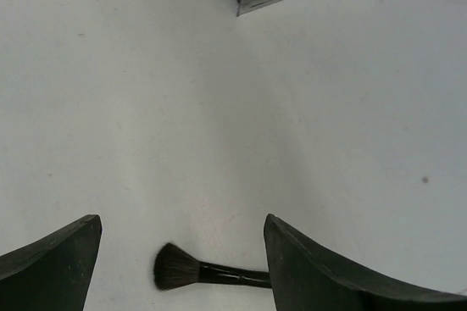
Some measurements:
Counting only the direction the gripper points, the slim black brush at [177, 269] is ahead of the jaw tips by 4.3 centimetres.
